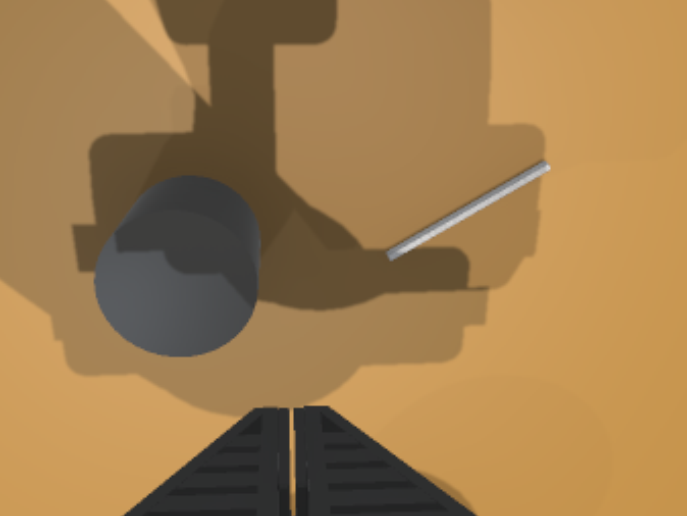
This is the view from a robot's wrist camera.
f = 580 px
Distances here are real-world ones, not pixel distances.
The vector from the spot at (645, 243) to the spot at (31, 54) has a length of 6 inches.
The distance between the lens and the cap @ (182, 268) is 5 inches.
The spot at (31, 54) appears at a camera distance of 5 inches.
